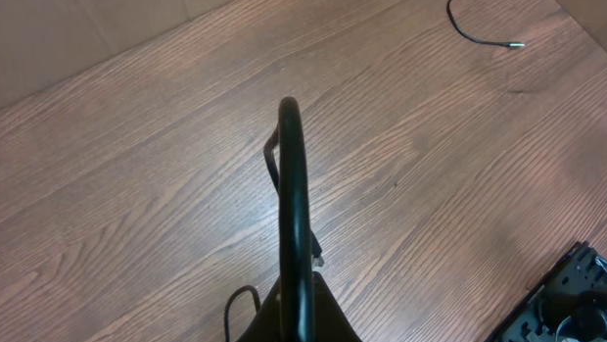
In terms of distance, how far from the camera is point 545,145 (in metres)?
0.620

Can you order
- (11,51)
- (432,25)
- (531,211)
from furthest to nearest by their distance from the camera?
(432,25) → (531,211) → (11,51)

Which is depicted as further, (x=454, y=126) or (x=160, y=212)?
(x=454, y=126)

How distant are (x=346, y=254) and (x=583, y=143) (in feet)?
1.797

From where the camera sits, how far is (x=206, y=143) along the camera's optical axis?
1.739 ft

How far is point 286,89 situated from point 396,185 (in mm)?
260

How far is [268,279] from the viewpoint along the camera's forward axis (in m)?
0.482

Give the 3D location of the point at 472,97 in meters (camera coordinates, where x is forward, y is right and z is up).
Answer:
(0.628, 0.335, 0.146)

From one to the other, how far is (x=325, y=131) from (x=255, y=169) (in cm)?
14.1

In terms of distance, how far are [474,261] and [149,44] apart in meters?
0.682

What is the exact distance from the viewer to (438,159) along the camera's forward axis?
1.898 ft

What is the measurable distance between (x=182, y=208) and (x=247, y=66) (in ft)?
0.907

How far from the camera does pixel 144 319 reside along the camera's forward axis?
44.5 centimetres

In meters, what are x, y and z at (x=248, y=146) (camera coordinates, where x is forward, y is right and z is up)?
(0.538, -0.093, 0.041)

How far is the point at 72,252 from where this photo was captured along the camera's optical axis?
18.02 inches

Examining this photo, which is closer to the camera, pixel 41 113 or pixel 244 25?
pixel 41 113

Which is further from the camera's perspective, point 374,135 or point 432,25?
point 432,25

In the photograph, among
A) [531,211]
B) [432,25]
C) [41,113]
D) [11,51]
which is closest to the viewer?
[11,51]

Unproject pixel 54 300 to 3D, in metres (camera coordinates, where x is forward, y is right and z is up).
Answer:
(0.437, -0.346, -0.180)

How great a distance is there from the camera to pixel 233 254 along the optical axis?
1.595 feet

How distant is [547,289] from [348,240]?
0.334 metres

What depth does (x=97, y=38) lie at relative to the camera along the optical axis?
507mm

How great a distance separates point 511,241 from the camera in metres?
0.553
